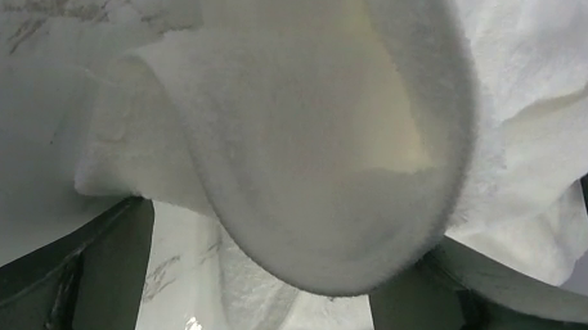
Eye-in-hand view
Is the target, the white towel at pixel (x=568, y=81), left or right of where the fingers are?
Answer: Right.
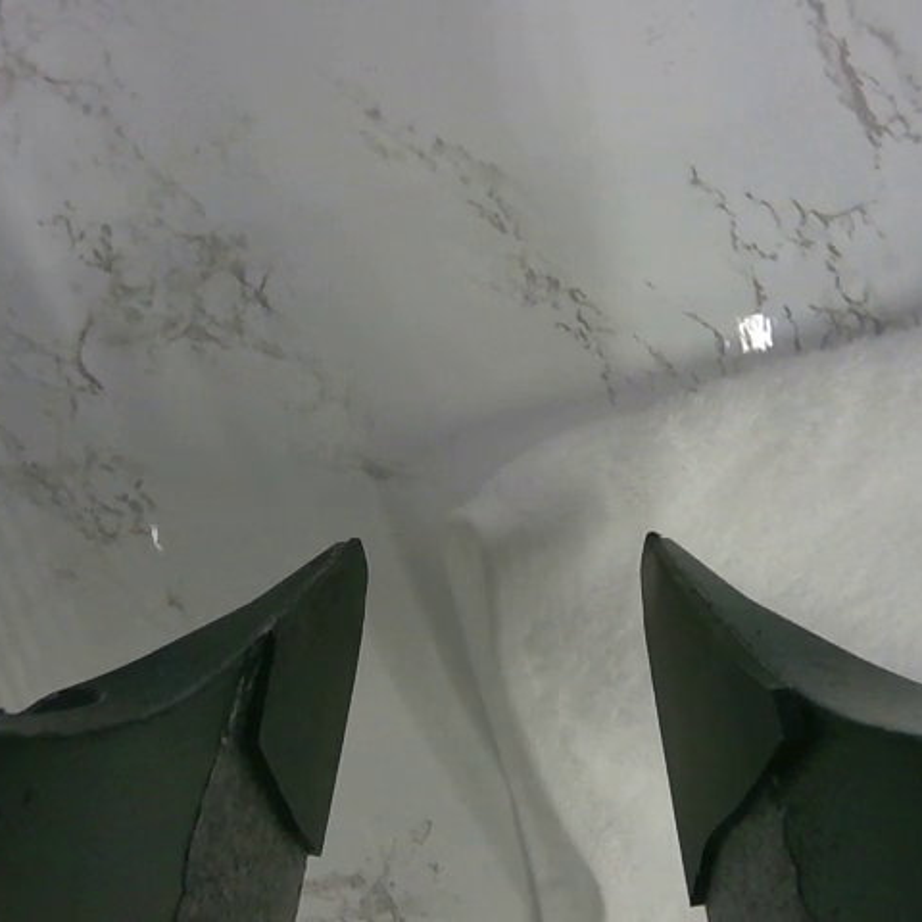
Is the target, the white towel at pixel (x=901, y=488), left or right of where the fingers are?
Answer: Right.
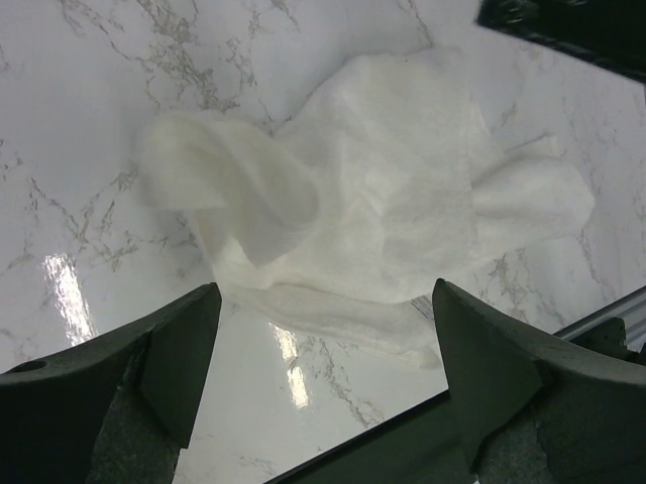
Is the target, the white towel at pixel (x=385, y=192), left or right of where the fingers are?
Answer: Right.
